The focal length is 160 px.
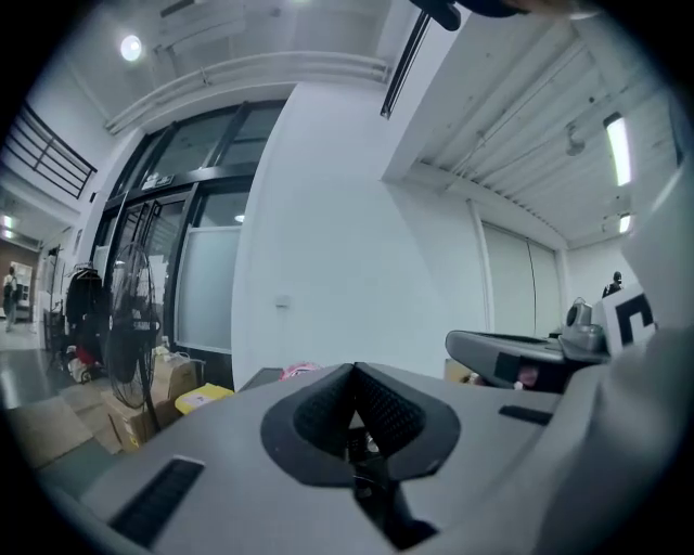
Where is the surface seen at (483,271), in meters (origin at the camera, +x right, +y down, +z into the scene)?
(1.426, -0.075, 1.453)

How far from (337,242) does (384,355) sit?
923 millimetres

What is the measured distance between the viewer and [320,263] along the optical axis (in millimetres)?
1175

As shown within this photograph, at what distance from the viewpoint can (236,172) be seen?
1407mm

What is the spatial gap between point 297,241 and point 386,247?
69.4 cm

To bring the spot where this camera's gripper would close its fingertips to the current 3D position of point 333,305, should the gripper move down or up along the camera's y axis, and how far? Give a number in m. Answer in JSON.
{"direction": "down", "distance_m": 0.136}

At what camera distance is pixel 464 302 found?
1.343 meters

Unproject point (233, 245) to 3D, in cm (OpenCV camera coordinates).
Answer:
(-112.7, -32.4, 139.3)

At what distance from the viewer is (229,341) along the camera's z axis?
1250 millimetres

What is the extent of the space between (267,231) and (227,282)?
675mm

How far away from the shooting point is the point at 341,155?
1368 millimetres

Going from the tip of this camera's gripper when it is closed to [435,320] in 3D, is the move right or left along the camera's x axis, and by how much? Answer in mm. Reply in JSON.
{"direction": "right", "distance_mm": 719}

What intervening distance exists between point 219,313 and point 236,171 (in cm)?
152.0

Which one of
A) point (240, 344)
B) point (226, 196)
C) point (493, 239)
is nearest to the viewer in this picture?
point (240, 344)

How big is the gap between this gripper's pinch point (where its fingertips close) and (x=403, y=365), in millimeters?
1289

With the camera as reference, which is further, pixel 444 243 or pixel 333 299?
pixel 444 243

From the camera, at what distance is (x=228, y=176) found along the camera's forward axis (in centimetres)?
138.6

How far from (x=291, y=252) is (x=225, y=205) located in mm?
1254

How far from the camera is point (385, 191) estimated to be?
54.06 inches

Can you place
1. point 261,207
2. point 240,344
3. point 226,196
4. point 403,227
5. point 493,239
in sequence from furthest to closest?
point 493,239
point 226,196
point 403,227
point 261,207
point 240,344

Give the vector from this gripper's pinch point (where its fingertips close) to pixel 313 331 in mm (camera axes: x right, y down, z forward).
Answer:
(-251, 314, 984)

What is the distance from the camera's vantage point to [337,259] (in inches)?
47.22

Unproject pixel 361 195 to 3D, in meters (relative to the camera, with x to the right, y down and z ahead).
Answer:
(0.111, -0.719, 1.323)

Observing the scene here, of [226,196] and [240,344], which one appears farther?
[226,196]

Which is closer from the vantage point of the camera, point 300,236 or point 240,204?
point 300,236

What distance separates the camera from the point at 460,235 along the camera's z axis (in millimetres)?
1458

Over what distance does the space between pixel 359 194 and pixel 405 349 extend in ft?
4.384
